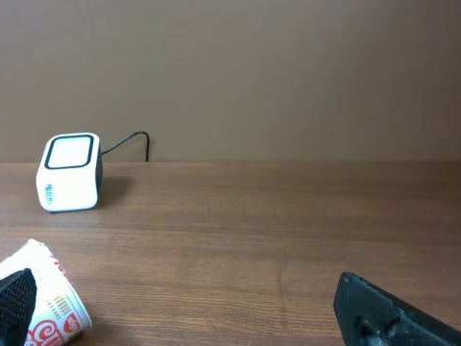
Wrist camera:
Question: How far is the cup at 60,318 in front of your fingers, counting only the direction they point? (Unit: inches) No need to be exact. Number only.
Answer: 4

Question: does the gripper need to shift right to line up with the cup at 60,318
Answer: no

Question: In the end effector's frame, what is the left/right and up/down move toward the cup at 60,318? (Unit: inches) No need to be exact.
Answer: 4 left and 5 down

